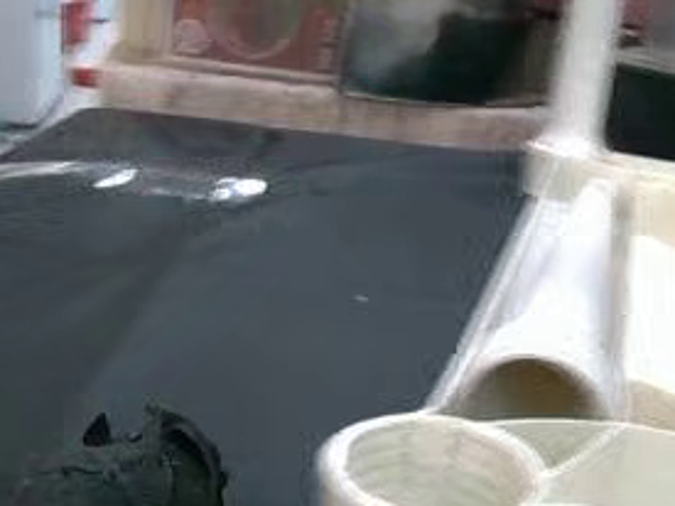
**Estimate the true distance between the empty socket at column 433, row 470 and the leg at column 568, row 295. (in mm) No need to be exact.**
114

**Need to know the nearer one: the point at column 33, row 259 or the empty socket at column 433, row 470.**
empty socket at column 433, row 470

**Checking: how far is the point at column 595, row 497 from the point at column 207, row 92 (mm)? No need to be exact.**
837

**Please tell me whether the point at column 47, row 303 or the leg at column 568, row 295 is farther from the camera.**
point at column 47, row 303

**How far does the camera sit from the point at column 546, row 273 (mm)? No need to be exact.**
392

**What's the depth to the point at column 207, row 92 (mm)? No need to be exact.**
1047

**Which is further into the scene, the point at column 595, row 497 or the point at column 197, row 114?**
point at column 197, row 114

